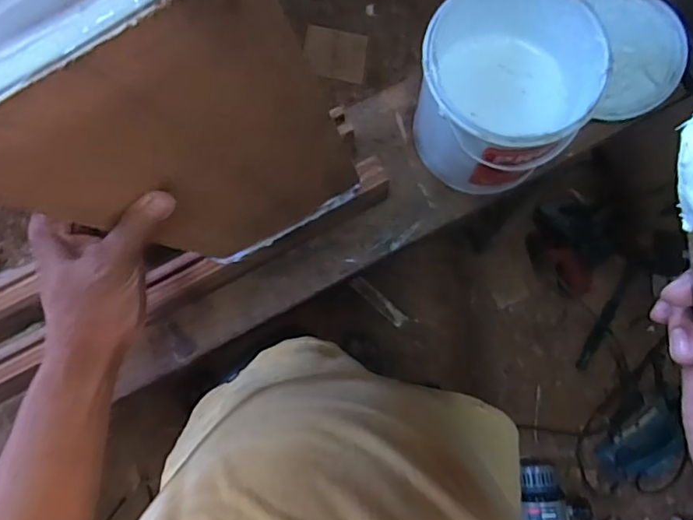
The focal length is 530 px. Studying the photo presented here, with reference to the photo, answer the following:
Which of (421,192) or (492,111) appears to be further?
(421,192)

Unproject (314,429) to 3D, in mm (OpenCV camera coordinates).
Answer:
(-19, 101, 321)

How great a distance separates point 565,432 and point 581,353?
21.6cm

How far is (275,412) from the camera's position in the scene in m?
0.354

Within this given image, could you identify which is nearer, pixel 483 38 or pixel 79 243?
pixel 79 243

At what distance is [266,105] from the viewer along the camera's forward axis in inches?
11.77

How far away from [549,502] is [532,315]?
0.433m

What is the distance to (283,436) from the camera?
320mm

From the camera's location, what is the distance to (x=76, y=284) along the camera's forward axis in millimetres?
346

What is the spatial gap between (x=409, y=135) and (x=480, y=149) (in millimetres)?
166

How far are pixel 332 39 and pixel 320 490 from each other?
1.171m

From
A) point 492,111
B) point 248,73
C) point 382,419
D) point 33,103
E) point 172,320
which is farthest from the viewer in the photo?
point 172,320

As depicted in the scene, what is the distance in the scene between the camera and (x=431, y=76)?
20.58 inches

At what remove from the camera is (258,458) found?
0.305m

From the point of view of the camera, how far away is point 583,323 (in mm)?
1272

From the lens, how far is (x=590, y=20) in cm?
52.4

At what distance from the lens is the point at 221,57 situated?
24.6cm

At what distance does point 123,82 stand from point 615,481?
1.404m

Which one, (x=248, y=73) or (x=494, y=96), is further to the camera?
(x=494, y=96)

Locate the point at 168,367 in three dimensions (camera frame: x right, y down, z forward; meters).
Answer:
(-0.222, 0.134, 0.675)

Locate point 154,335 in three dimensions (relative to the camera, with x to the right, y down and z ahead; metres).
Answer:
(-0.249, 0.098, 0.701)

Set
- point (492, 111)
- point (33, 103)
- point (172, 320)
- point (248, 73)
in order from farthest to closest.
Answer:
1. point (172, 320)
2. point (492, 111)
3. point (248, 73)
4. point (33, 103)

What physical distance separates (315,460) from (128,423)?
1096mm
